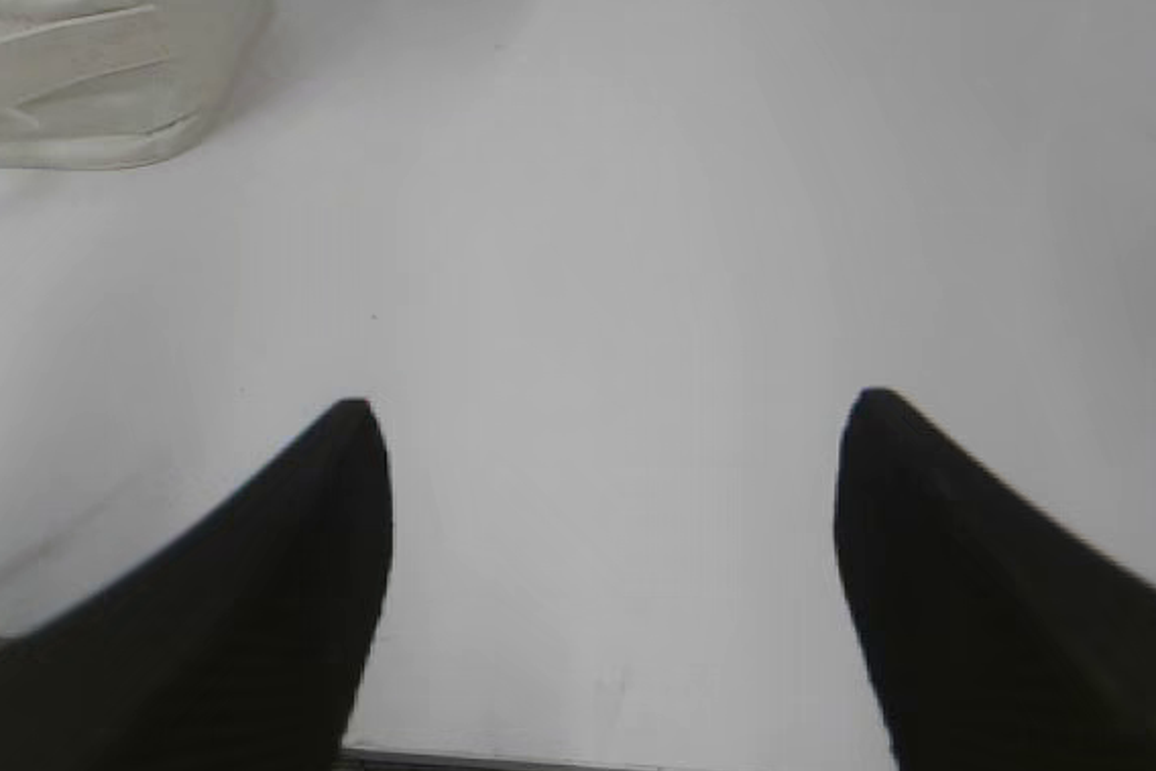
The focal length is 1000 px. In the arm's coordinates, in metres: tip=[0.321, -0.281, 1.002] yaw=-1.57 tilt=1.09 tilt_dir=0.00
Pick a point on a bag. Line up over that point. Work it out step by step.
Bag: pixel (96, 1)
Going straight down, the gripper lands: below the picture
Offset right in the picture ≈ -0.179 m
Offset up in the picture ≈ 0.242 m
Picture right, in the arm's axes = (cos(yaw), sin(yaw)) = (cos(-1.57), sin(-1.57)) = (0.001, -1.000)
Picture up, in the arm's axes = (-sin(yaw), cos(yaw)) = (1.000, 0.001)
Move = offset right · picture right + offset up · picture up = -0.179 · (0.001, -1.000) + 0.242 · (1.000, 0.001) = (0.242, 0.179) m
Target = tip + move = (0.321, -0.281) + (0.242, 0.179) = (0.563, -0.102) m
Length of the move = √(0.242² + 0.179²) = 0.301 m
Lined up to begin with (within 0.02 m)? 0.301 ≥ 0.02, so no
